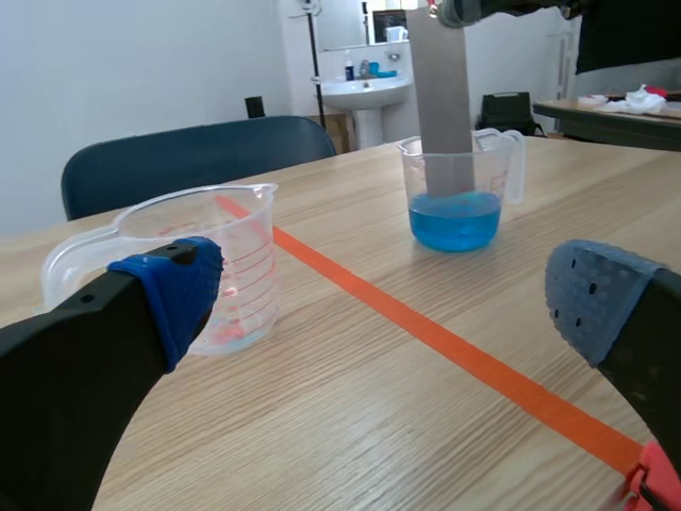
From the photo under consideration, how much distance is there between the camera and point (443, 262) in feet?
1.131

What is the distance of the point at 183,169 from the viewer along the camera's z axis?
2.202 ft

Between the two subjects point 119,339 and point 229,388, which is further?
point 229,388

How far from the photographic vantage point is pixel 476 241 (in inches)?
13.70

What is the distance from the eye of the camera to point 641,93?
30.85 inches

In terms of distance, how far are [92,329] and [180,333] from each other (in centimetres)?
2.8

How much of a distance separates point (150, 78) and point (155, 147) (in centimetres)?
171.3

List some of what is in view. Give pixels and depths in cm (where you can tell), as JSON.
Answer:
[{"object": "blue beaker", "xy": [458, 208]}, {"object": "plate", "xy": [442, 96], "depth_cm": 32.9}]

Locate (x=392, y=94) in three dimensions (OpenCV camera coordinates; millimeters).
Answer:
(266, -941, 2323)

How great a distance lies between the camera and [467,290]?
0.995 ft

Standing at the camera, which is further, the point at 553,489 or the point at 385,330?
the point at 385,330

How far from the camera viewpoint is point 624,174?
1.681 ft

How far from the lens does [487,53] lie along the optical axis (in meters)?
2.440

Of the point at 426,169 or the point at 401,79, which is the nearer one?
the point at 426,169

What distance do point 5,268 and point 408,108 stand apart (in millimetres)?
2475

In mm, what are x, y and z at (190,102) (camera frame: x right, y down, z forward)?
(-813, -852, 2208)

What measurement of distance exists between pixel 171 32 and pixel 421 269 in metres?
2.256

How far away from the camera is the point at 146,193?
640 mm
